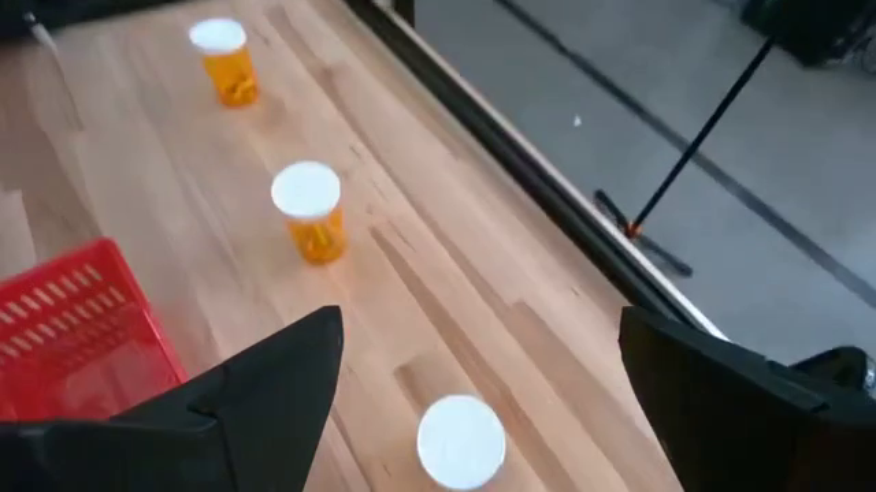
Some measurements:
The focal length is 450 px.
If the camera pans left, will the red basket at (89, 362) drift toward the middle of the frame? -> yes
If someone said the camera shows the matt white cap at (216, 34) on the gripper's left, would you agree or disagree? -> agree
To slide the matt white cap at (216, 34) to the nearest side edge of the photo, which way should it move, left or right? -> left
